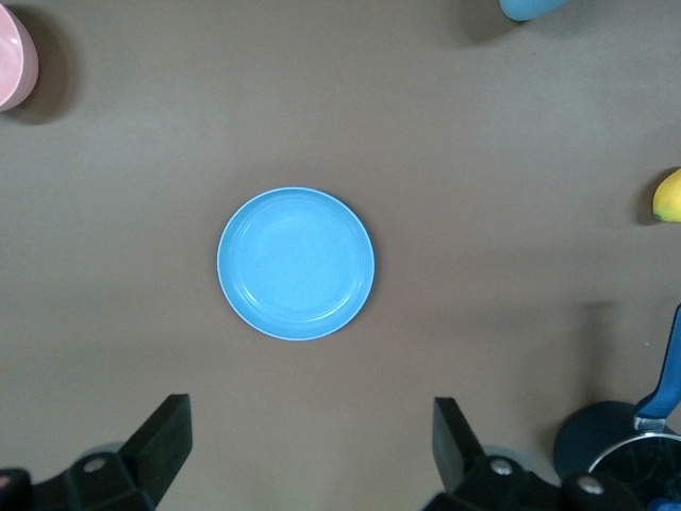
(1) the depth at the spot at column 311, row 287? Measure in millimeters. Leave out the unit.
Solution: 548
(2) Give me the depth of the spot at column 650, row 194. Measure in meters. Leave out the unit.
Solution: 0.523
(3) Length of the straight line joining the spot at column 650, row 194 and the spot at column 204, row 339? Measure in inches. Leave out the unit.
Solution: 24.4
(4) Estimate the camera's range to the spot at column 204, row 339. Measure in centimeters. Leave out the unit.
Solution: 57.1
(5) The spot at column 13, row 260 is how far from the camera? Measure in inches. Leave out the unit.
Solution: 21.7
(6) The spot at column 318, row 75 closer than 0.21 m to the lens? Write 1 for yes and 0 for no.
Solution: 0
